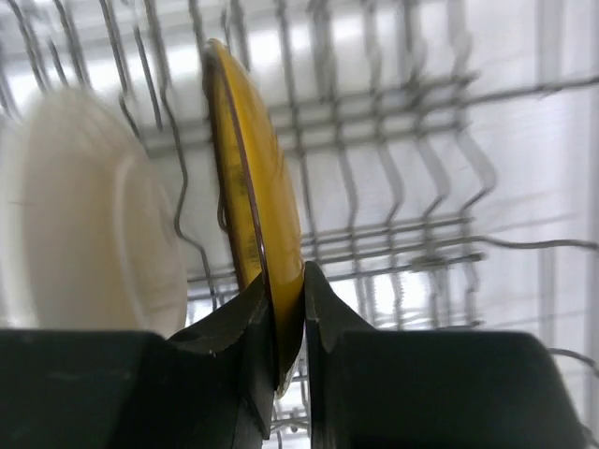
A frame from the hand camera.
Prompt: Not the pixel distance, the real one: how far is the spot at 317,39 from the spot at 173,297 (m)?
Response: Roughly 0.189 m.

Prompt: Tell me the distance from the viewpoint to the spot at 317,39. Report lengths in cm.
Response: About 24.4 cm.

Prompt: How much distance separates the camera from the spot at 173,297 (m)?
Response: That's 0.212 m.

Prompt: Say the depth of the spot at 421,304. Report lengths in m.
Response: Roughly 0.295 m.

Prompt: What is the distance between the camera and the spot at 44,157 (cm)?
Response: Maybe 12.4 cm.

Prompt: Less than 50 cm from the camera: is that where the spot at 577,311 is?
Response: Yes

